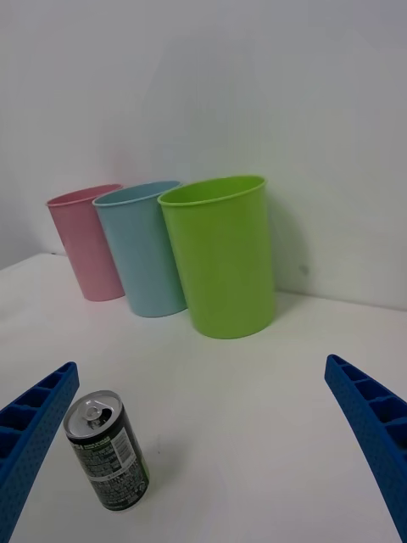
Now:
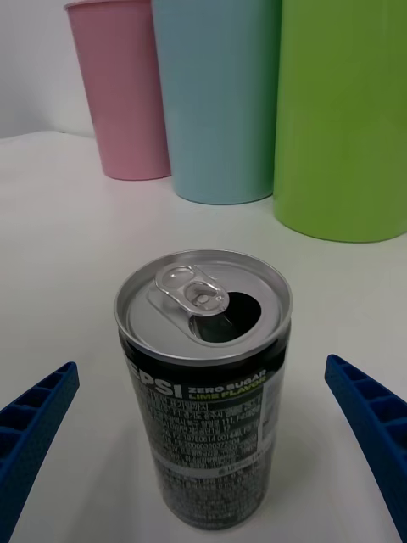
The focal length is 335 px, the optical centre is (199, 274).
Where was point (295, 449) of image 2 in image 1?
[164, 470]
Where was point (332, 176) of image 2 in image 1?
[208, 303]
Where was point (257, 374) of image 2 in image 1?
[105, 438]
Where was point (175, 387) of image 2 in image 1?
[80, 446]
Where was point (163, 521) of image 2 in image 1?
[99, 510]
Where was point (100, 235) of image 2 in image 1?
[78, 353]
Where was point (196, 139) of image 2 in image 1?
[133, 280]
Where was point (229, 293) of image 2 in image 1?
[102, 409]
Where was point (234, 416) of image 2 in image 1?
[103, 453]
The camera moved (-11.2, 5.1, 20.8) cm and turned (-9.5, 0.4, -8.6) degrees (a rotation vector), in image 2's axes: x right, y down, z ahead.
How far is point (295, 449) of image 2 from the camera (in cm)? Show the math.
In image 1: (164, 470)
Lens distortion: small
With the camera's turn undone = (164, 470) rotated by (9.5, -0.4, 8.6) degrees = (142, 395)
Parallax in x = 142 - 295 = -153 px
Pixels from centre = 142 - 199 = -57 px
Depth = (focal length * move right - pixels from centre * move ahead) / parallax = (335 * (-11.2) - (-57) * 20.8) / (-153) = (-3752 - (-1185.6)) / (-153) = -2566.4 / (-153) = 16.8 cm
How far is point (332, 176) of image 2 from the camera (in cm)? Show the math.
In image 1: (208, 303)
Lens distortion: small
With the camera's turn undone = (208, 303) rotated by (9.5, -0.4, 8.6) degrees = (205, 248)
Parallax in x = 205 - 332 = -127 px
Pixels from centre = 205 - 199 = 6 px
Depth = (focal length * move right - pixels from centre * move ahead) / parallax = (335 * (-11.2) - 6 * 20.8) / (-127) = (-3752 - 124.8) / (-127) = -3876.8 / (-127) = 30.5 cm
